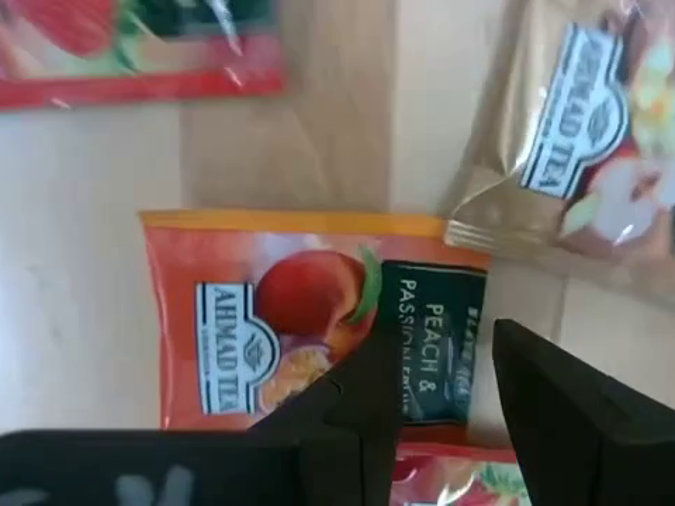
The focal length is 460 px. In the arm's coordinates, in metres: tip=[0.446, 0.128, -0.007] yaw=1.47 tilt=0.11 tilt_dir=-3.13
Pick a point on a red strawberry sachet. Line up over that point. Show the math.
Red strawberry sachet: pixel (61, 54)
Spot straight below the gripper: (448, 333)
Gap right in the image ~ -0.080 m
Gap up in the image ~ 0.061 m
Image right, in the arm's axes = (cos(yaw), sin(yaw)) = (cos(1.47), sin(1.47)) = (0.101, 0.995)
Image up, in the arm's axes = (-sin(yaw), cos(yaw)) = (-0.995, 0.101)
Move = gap right * image right + gap up * image up = -0.080 * (0.101, 0.995) + 0.061 * (-0.995, 0.101) = (-0.069, -0.073) m
New position = tip + move = (0.446, 0.128) + (-0.069, -0.073) = (0.377, 0.055) m
Length of the move = sqrt((-0.069)**2 + (-0.073)**2) = 0.100 m
Lined up already (within 0.02 m)? 0.100 >= 0.02, so no
